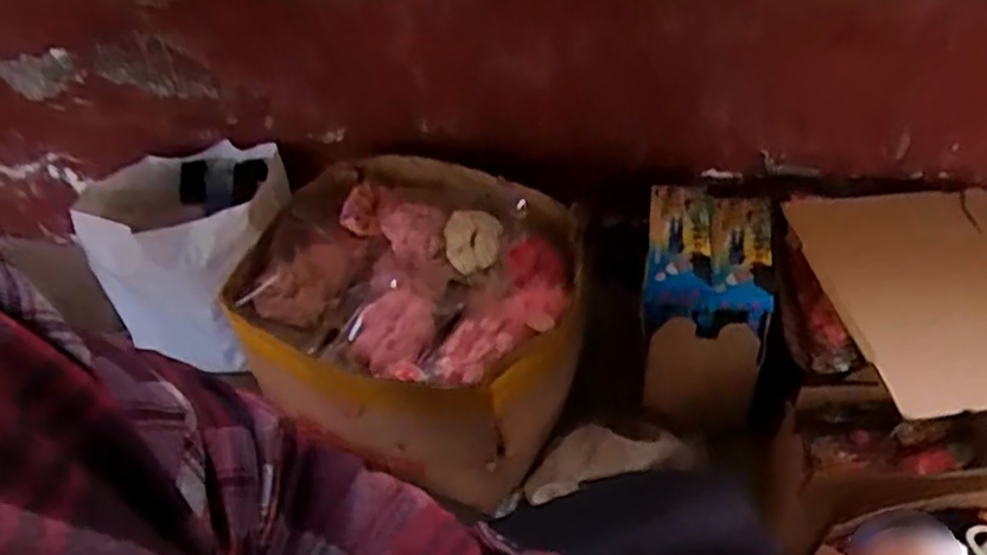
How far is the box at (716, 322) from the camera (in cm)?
93.1
